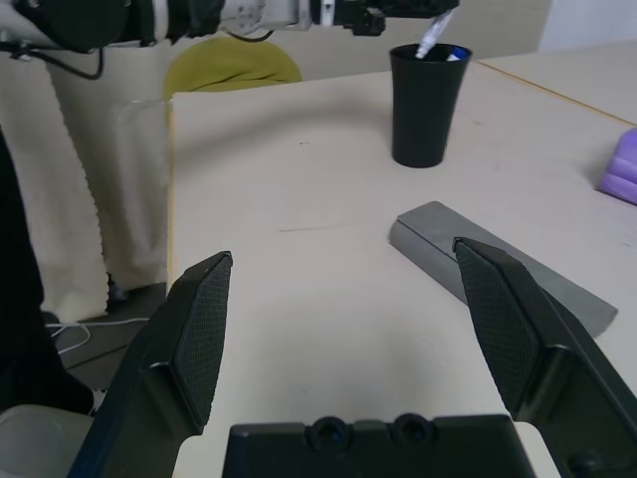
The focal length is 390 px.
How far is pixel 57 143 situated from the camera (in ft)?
3.537

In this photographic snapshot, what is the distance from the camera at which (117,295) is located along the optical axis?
1319 millimetres

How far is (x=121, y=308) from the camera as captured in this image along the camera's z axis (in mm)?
1300

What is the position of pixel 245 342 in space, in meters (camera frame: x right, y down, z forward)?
(-0.047, 0.071, 0.270)

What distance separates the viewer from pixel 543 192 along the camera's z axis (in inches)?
15.74

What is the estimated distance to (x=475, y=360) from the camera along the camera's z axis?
9.84 inches

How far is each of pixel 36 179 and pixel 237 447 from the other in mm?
1315

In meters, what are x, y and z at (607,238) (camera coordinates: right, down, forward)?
(0.258, 0.000, 0.338)

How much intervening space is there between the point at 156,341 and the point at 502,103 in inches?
25.64

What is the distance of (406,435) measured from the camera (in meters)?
0.062

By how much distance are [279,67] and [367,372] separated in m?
0.875

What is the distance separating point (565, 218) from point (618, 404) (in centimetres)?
35.2

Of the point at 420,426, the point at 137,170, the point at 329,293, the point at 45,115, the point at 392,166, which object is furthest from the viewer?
the point at 137,170

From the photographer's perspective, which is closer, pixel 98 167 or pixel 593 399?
pixel 593 399

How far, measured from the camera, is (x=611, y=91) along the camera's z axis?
2.022 ft

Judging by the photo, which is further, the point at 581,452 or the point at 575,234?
the point at 575,234

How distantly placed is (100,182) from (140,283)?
38.3 cm

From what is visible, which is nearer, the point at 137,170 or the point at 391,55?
the point at 391,55

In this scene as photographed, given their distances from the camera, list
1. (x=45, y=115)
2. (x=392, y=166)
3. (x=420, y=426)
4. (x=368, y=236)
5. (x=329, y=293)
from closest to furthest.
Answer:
(x=420, y=426) → (x=329, y=293) → (x=368, y=236) → (x=392, y=166) → (x=45, y=115)

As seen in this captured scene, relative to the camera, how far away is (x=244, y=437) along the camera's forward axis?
0.062 metres

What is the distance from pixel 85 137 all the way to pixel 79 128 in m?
0.029

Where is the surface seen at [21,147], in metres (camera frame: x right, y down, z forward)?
(-0.790, -0.247, 1.049)

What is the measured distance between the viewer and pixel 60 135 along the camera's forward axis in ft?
3.529
